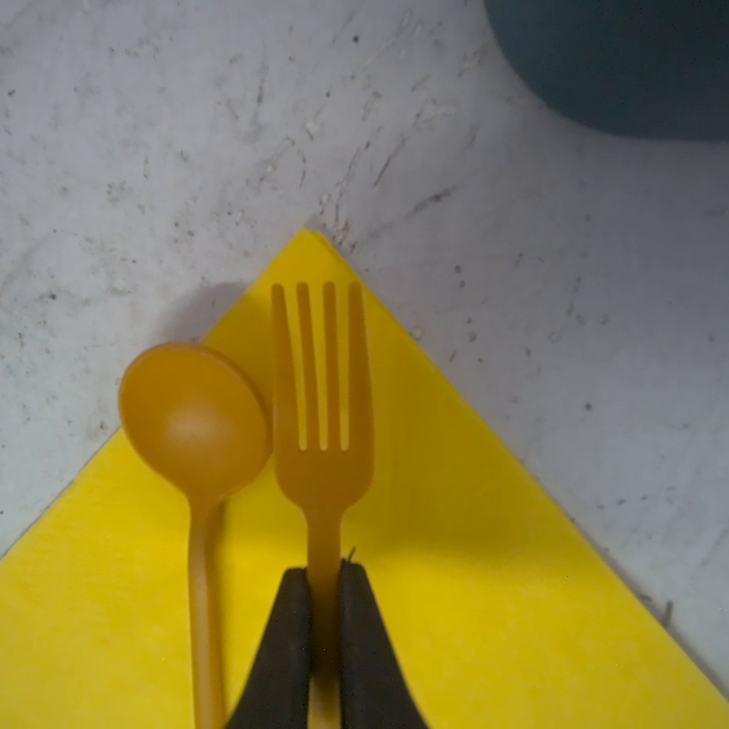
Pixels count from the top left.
Starting your eye at the orange fork at pixel (325, 477) in the image and moving it to the orange spoon at pixel (195, 417), does your gaze move left or right? Answer: Left
If a scanner moves across this frame left to right, which of the orange fork at pixel (325, 477) or the orange spoon at pixel (195, 417) gets scanned earlier? Answer: The orange spoon
